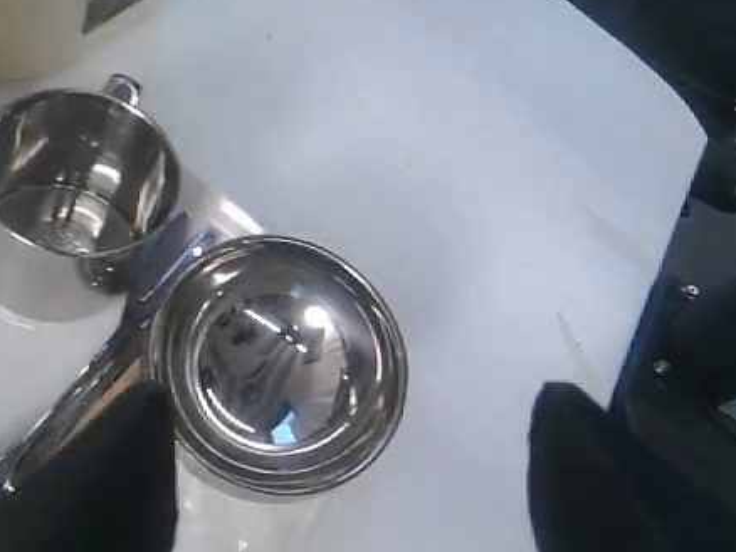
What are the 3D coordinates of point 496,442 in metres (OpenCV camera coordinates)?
(0.070, 0.091, 0.464)

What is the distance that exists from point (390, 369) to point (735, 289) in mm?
250

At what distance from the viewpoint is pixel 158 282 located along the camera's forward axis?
0.417 m

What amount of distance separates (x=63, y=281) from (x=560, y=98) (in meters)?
0.426

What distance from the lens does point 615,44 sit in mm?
710

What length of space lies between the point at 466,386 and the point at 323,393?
123 millimetres

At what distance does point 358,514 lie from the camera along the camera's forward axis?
1.352 ft

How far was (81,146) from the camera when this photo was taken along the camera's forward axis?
0.382 metres

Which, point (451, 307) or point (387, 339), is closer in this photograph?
point (387, 339)

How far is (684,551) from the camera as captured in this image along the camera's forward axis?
0.077 m

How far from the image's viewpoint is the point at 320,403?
0.375 meters

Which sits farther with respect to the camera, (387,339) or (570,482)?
(387,339)

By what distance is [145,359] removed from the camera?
0.350 m

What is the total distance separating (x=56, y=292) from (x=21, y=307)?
2.5 cm

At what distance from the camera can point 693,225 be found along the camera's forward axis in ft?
2.118

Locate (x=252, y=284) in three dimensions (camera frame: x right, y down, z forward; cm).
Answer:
(-5.3, 0.4, 38.1)

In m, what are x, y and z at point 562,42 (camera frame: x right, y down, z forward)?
(0.161, -0.194, 0.681)

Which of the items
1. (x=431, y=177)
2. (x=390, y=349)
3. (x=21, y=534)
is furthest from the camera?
(x=431, y=177)

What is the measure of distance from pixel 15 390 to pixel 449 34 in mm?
414

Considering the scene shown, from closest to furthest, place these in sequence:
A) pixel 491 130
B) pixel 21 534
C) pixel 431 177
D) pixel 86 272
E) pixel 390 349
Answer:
1. pixel 21 534
2. pixel 86 272
3. pixel 390 349
4. pixel 431 177
5. pixel 491 130

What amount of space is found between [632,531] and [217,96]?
0.460 meters

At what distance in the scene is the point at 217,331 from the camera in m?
0.372

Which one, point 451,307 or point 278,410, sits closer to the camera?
point 278,410
